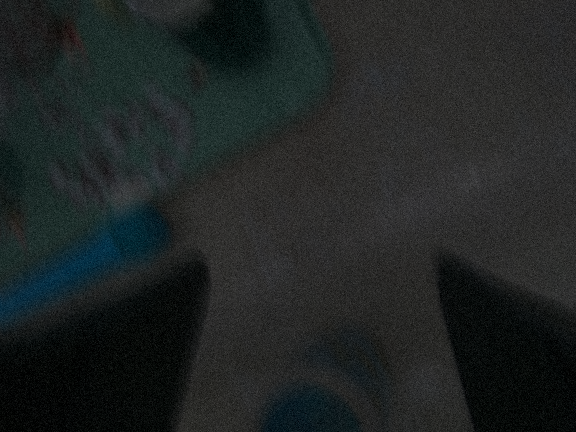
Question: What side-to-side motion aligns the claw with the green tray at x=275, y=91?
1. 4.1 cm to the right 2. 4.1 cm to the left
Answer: 2.

